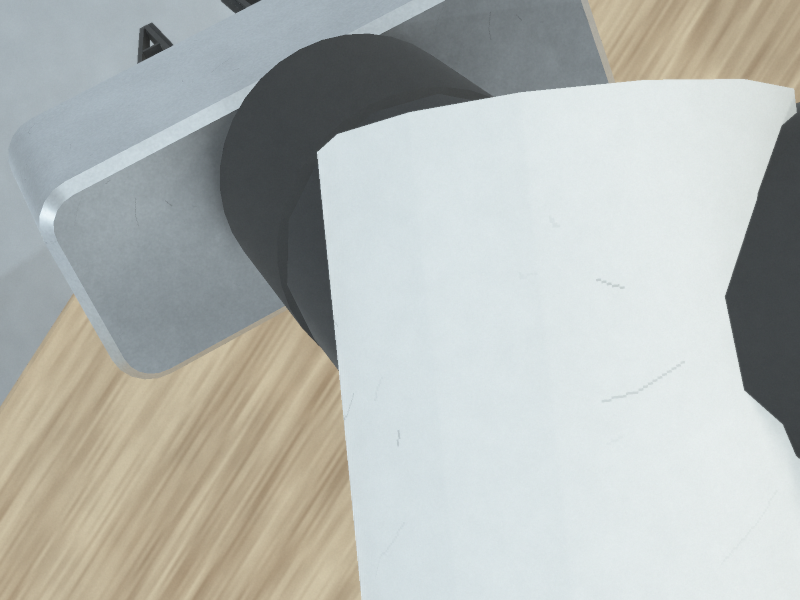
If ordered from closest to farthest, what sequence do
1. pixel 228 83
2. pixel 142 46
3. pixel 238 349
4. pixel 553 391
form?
pixel 553 391 → pixel 228 83 → pixel 142 46 → pixel 238 349

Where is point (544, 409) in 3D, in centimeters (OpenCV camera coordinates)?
(2.1, 1.6, 22.9)

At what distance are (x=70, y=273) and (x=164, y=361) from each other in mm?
32

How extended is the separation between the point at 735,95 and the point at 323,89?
0.115m

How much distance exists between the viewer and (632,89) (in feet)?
0.757

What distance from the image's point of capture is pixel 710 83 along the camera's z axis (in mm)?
236

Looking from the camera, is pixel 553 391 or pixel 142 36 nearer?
pixel 553 391

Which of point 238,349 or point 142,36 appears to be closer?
point 142,36

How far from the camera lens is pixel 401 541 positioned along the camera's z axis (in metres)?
0.244

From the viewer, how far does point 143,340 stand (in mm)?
371

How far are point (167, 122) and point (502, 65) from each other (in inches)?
3.15

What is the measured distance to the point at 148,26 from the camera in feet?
1.650

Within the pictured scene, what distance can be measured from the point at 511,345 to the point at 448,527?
0.095 feet

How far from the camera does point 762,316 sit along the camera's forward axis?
23.3 centimetres

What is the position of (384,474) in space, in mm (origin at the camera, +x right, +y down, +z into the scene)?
(-2, 27, 247)

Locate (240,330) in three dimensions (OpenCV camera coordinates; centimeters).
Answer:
(-3.8, 0.7, 37.9)

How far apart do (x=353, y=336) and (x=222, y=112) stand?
0.118m

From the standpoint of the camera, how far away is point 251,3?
0.489 m

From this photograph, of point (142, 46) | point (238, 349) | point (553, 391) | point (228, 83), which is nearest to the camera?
point (553, 391)

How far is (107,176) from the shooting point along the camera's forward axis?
35.2 cm

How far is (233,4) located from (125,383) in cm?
18.5

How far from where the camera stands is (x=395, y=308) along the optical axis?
243 mm
